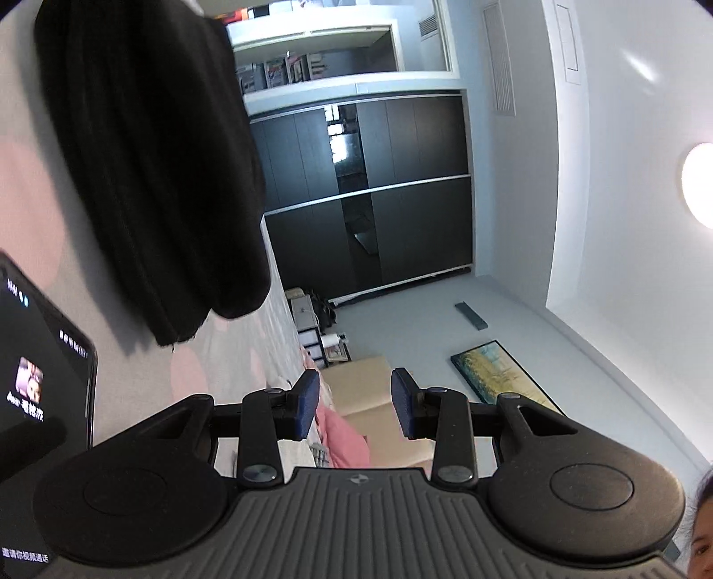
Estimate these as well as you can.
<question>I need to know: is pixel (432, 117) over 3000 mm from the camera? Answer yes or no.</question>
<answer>No.</answer>
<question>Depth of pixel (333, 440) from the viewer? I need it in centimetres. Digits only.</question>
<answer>129.7</answer>
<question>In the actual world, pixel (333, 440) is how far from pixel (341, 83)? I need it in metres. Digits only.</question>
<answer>2.210</answer>
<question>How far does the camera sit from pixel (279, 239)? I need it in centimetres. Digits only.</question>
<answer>246.6</answer>
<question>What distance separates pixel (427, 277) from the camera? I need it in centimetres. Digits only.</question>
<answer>301.8</answer>
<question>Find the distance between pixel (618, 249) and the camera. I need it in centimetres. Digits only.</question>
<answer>181.1</answer>
